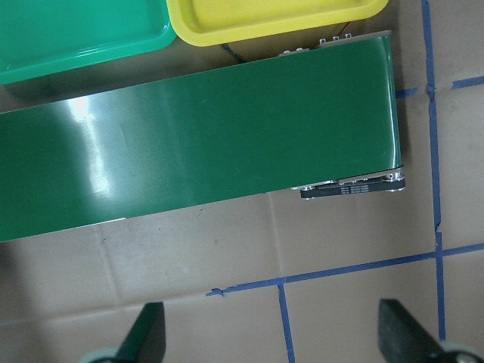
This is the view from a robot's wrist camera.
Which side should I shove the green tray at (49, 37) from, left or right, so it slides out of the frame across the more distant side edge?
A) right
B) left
B

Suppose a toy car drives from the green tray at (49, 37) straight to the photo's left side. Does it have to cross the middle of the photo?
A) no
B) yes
A

